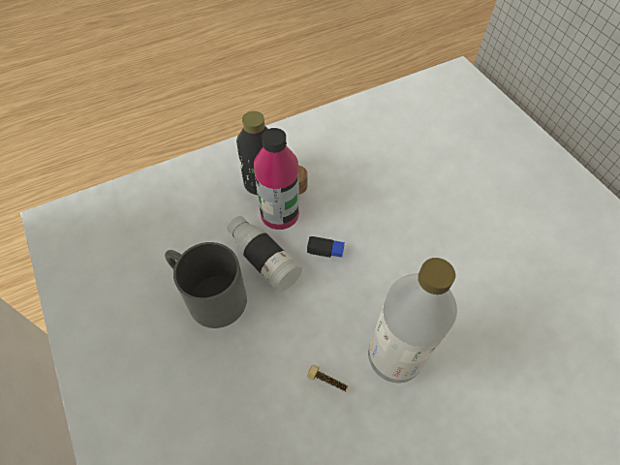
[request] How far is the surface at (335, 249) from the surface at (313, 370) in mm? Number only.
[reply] 173
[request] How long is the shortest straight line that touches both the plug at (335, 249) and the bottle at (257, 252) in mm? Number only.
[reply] 31
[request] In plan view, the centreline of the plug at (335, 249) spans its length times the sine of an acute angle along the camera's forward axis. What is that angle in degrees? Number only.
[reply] 11
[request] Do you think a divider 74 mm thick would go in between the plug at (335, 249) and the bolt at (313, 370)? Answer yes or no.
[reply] Yes.
